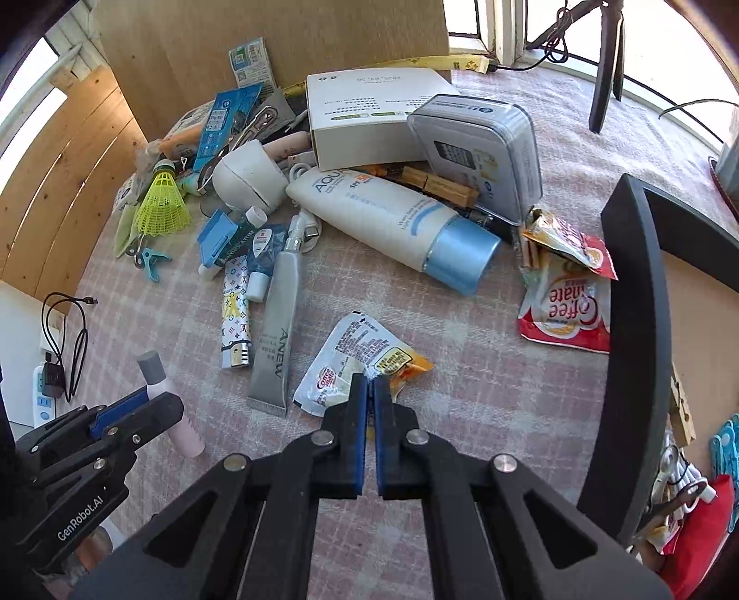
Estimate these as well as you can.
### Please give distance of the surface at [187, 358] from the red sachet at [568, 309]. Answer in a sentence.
Measured point to point, the surface at [187, 358] and the red sachet at [568, 309] are 25.5 centimeters apart.

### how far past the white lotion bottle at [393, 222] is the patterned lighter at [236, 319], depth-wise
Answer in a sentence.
The patterned lighter at [236, 319] sits deeper in the scene than the white lotion bottle at [393, 222], by 2.6 centimeters.

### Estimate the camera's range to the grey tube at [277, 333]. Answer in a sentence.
The grey tube at [277, 333] appears at a camera distance of 15.5 centimeters.

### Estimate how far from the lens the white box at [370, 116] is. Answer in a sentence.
Relative to the camera, the white box at [370, 116] sits at a depth of 14.6 centimeters.

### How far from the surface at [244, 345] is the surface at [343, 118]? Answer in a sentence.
From the surface at [343, 118] to the surface at [244, 345] it is 15.2 centimeters.

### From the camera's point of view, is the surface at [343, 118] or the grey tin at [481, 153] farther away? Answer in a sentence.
Ranking the grey tin at [481, 153] and the surface at [343, 118] by depth, the farther comes out as the surface at [343, 118].

